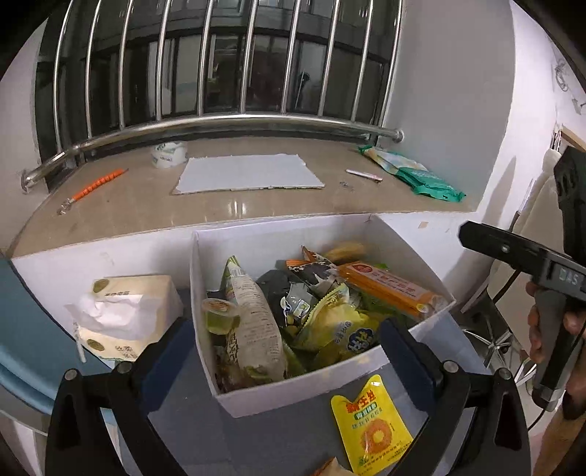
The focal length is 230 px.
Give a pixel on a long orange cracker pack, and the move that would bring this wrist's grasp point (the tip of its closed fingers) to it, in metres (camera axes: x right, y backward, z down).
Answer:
(388, 289), offset (0.115, -0.108, 0.007)

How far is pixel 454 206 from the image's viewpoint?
1.574 feet

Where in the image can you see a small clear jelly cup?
(220, 315)

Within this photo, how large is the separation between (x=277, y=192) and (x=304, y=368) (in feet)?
0.904

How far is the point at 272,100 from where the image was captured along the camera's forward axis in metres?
0.589

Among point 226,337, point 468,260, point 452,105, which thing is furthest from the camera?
point 468,260

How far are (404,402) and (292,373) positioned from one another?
0.162 metres

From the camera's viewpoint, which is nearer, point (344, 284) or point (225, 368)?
point (225, 368)

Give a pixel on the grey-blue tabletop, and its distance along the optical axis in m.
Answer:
(278, 439), 0.188 m

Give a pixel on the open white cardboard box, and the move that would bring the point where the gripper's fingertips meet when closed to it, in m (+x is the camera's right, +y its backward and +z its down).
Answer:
[293, 388], offset (0.004, -0.031, 0.076)

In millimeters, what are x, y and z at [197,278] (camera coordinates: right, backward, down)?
(-103, -240, 28)

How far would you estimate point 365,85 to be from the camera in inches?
26.31

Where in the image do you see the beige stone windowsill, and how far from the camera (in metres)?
(147, 205), 0.309 metres

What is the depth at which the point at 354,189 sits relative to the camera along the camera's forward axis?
425 millimetres

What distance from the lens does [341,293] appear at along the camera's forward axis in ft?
0.872

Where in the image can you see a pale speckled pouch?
(253, 330)

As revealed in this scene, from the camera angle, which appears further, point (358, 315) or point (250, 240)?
point (250, 240)

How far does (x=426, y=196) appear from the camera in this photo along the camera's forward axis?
483mm

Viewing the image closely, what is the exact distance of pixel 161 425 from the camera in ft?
0.571

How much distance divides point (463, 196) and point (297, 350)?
647mm

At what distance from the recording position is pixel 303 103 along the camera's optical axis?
61.7 centimetres

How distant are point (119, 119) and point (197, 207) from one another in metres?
0.495

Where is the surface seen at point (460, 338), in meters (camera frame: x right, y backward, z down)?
(0.317, -0.303, 0.157)
